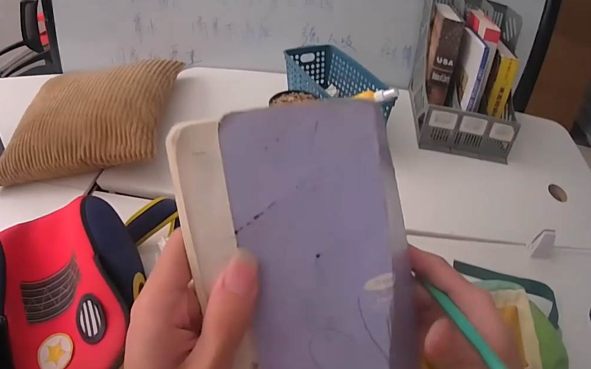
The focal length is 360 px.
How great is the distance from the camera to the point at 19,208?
0.578m

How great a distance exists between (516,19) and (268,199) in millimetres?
832

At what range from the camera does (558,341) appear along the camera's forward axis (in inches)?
14.49

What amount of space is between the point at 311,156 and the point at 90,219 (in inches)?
15.21

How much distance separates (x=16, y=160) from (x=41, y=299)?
34.3 cm

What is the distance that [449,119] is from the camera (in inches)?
27.55

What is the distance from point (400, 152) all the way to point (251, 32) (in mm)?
489

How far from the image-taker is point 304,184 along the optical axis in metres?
0.173

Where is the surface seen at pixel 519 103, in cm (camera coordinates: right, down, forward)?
(63.2, -22.2, 85.8)

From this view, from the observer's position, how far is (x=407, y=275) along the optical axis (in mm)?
226

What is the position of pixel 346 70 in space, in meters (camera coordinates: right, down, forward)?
(0.124, -0.268, 0.825)

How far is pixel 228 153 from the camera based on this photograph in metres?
0.164

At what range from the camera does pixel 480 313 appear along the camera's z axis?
0.190 meters

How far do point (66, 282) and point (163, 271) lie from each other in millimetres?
391

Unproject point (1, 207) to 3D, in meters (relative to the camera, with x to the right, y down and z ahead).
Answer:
(-0.606, 0.050, 0.569)

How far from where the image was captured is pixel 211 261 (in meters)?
0.163

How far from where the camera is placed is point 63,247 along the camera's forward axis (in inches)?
18.10
